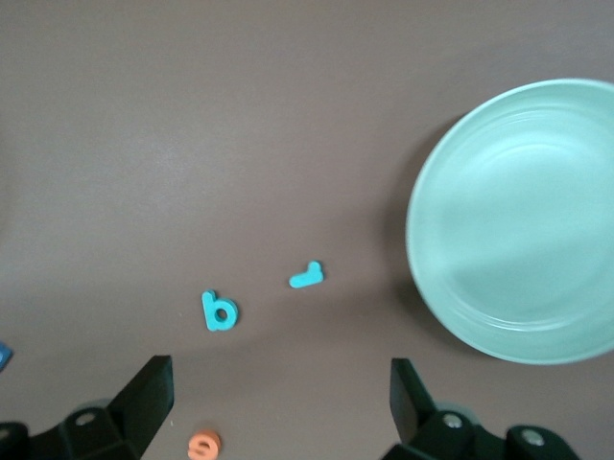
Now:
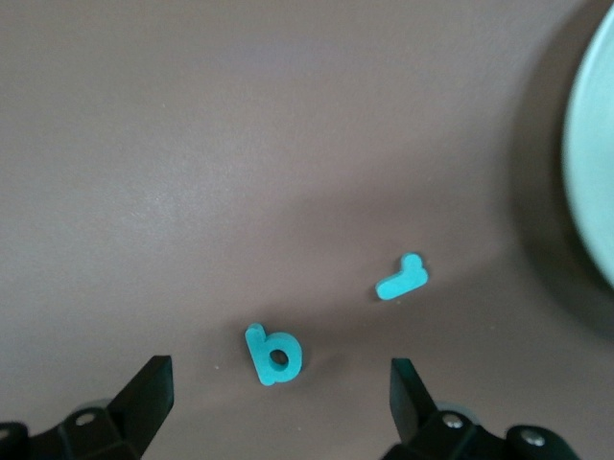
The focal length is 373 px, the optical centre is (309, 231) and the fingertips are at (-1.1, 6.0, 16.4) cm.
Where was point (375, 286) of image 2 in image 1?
[289, 277]
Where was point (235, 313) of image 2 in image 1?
[197, 281]
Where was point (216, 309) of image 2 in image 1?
[185, 276]
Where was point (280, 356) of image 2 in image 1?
[222, 313]
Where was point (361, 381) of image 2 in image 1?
[272, 338]
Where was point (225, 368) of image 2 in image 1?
[186, 316]
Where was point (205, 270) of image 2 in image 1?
[182, 250]
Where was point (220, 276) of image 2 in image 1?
[191, 255]
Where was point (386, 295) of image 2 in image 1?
[295, 285]
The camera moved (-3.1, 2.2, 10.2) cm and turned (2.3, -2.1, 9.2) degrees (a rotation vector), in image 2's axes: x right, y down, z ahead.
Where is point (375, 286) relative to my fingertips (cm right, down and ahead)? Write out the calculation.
Same point in image 1: (289, 277)
Lens distortion: small
With the camera's turn undone = (289, 277) rotated by (-2.3, 2.1, -9.2) degrees = (311, 294)
Disparity in x = 311 - 375 = -64 px
Pixels from centre = 311 - 309 = 2 px
Depth = (focal length * move right - pixels from centre * move ahead) / disparity = (373 * (-3.1) - 2 * 10.2) / (-64) = (-1156.3 - 20.4) / (-64) = -1176.7 / (-64) = 18.4 cm
Right of the camera = (x - centre x) * depth / focal length = (375 - 309) * 18.4 / 373 = 3.3 cm
Down from the camera = (y - centre y) * depth / focal length = (286 - 231) * 18.4 / 373 = 2.7 cm
Offset = (right, down, depth) - fingertips = (3.3, 2.7, 18.4) - (-1.1, 6.0, 16.4) = (4.4, -3.3, 2.0) cm
If I closed now, would that point be between the fingertips? no
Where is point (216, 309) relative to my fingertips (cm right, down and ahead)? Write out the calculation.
Same point in image 1: (185, 276)
Lens distortion: small
With the camera's turn undone = (185, 276) rotated by (-2.3, 2.1, -9.2) degrees = (209, 309)
Disparity in x = 209 - 216 = -7 px, too small to triangulate
Depth by eye: about 19.5 cm
Right of the camera = (x - centre x) * depth / focal length = (216 - 309) * 19.5 / 373 = -4.9 cm
Down from the camera = (y - centre y) * depth / focal length = (309 - 231) * 19.5 / 373 = 4.1 cm
Offset = (right, down, depth) - fingertips = (-4.9, 4.1, 19.5) - (-1.1, 6.0, 16.4) = (-3.8, -1.9, 3.1) cm
If I closed now, would that point be between the fingertips? no
